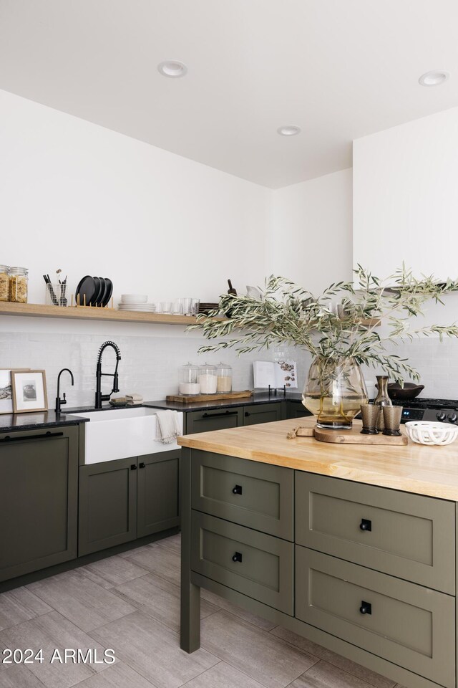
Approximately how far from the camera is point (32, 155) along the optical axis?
12.5ft

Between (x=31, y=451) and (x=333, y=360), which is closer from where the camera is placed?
(x=333, y=360)

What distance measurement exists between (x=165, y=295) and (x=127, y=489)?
185 cm

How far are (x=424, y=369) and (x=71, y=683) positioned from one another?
3.65 meters

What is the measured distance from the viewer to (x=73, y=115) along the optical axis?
13.3 feet

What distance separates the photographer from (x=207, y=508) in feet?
7.51

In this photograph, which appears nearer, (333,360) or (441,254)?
(333,360)

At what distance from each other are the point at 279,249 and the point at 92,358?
2687mm

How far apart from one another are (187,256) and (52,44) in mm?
2170

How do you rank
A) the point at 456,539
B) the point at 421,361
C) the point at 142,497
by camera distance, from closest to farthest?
1. the point at 456,539
2. the point at 142,497
3. the point at 421,361

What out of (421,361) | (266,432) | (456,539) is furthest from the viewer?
(421,361)

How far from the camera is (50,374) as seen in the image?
385 centimetres

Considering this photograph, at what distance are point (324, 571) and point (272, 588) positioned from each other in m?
0.29

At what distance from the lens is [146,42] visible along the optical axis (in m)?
3.09

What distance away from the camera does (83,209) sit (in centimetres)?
412

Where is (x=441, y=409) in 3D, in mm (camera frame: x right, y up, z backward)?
(1613, -498, -3887)

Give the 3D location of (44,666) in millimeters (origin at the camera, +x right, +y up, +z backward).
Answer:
(-844, -1473, -2342)

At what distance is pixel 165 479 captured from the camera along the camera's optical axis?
3.90 m

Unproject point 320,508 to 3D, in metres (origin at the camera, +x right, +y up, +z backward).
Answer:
(0.34, -0.60, -1.88)

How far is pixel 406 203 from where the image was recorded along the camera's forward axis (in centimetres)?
418

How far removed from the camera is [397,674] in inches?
65.2

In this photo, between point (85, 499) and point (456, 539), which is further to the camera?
point (85, 499)

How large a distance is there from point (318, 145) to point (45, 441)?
343cm
